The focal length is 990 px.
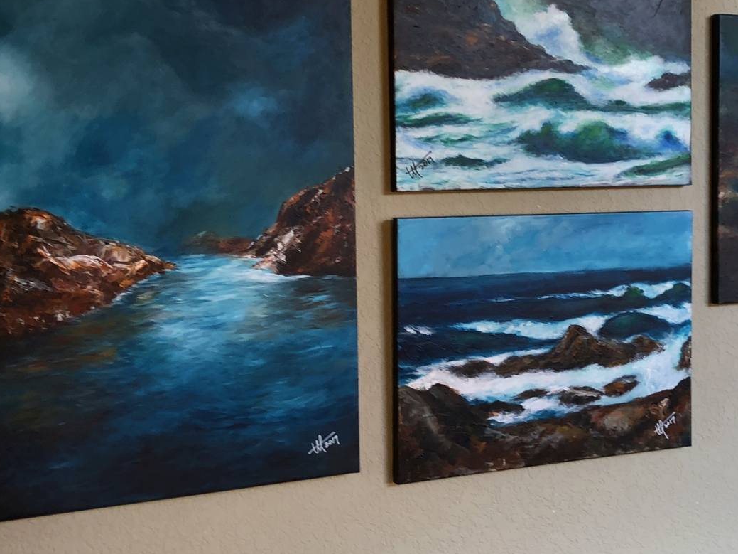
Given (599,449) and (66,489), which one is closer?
(66,489)

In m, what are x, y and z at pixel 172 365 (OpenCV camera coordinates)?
(-0.30, 0.13, 1.57)

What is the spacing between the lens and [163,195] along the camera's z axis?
1542 millimetres

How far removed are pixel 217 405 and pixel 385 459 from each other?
1.00 ft

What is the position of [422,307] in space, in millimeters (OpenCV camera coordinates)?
(91, 52, 1681)

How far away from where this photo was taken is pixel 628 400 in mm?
1819

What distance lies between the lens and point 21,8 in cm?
146

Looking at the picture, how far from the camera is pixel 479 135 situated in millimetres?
1693

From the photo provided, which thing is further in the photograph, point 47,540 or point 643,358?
point 643,358

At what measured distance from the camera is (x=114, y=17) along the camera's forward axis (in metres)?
1.50

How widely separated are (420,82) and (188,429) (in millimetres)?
671

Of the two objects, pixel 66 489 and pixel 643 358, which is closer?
pixel 66 489

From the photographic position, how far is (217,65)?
156 centimetres

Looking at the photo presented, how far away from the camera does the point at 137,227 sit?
153 centimetres

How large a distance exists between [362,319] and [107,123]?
0.50 m

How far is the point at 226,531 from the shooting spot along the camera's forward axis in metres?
1.63

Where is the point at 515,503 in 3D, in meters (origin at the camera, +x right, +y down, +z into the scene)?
(0.26, 0.41, 1.78)

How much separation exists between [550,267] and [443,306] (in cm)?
21

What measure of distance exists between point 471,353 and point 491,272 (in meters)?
0.14

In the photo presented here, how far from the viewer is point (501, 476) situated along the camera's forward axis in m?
1.77

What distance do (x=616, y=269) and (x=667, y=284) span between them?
4.6 inches
